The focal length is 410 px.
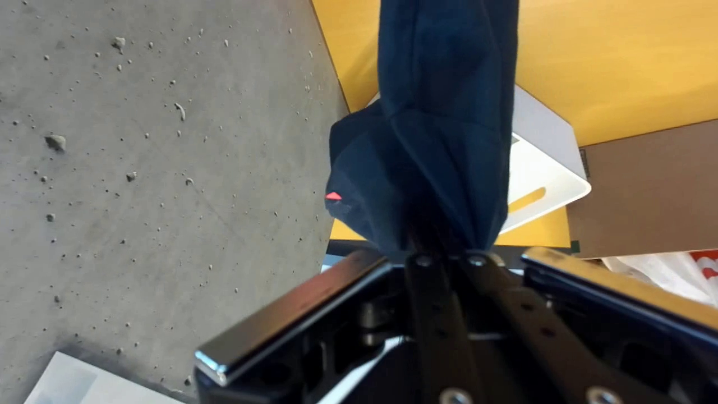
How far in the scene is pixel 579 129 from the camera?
81.9 centimetres

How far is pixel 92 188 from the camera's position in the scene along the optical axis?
0.34 metres

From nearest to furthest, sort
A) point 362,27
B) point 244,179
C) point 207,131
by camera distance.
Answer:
point 207,131, point 244,179, point 362,27

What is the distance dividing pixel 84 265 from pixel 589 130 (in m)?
0.85

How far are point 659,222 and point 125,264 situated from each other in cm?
84.2

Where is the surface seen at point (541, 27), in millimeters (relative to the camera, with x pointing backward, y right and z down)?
(-669, 295, -287)

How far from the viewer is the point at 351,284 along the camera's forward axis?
113 millimetres

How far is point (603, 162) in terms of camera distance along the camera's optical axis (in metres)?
0.82

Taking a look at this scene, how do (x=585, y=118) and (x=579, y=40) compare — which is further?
(x=585, y=118)

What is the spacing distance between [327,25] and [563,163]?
486 millimetres

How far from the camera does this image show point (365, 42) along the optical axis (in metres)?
0.76

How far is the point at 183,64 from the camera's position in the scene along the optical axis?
0.43 m

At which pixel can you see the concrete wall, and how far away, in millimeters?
(169, 168), 413 millimeters

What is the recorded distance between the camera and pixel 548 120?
76.3 centimetres

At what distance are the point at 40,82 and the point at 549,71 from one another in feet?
2.39

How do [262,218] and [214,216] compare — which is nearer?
[214,216]

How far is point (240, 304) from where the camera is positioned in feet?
1.72

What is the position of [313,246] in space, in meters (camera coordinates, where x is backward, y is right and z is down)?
(-0.732, -0.082, 0.075)
